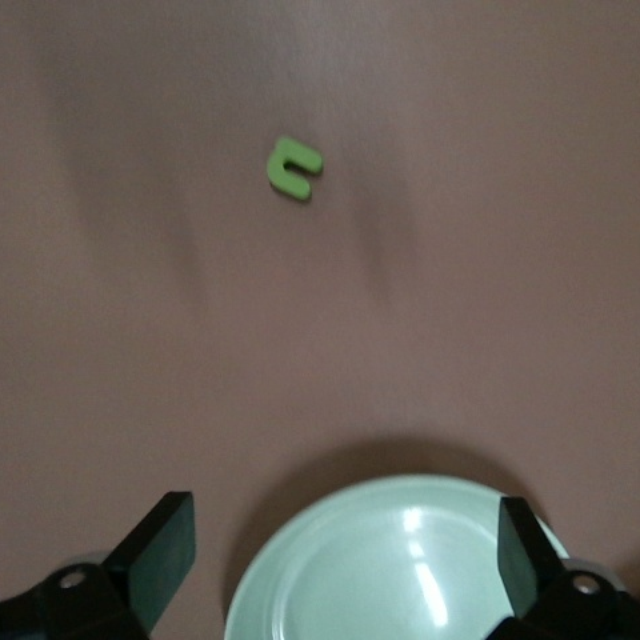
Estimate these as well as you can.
How far do I shift left or right to line up with the green plate at (392, 559)?
Right 0.7 in.
wrist cam: the green plate at (392, 559) above or below the jaws' center line, how far
Options: down 3.4 in | up 3.4 in
down 3.4 in
Distance from the jaw tips to the green plate at (392, 559) along the approach axis?
Options: 2.5 in | 5.1 in
5.1 in
